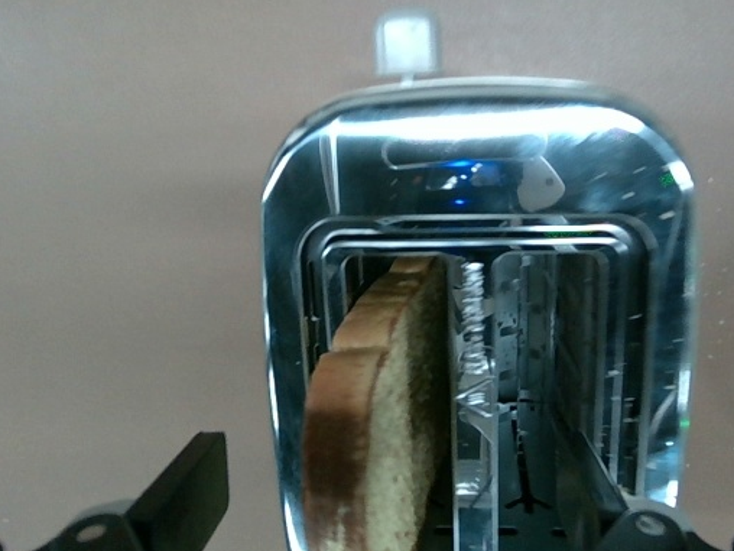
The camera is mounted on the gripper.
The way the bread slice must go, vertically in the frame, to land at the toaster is up.
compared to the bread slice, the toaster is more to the right in this shot.
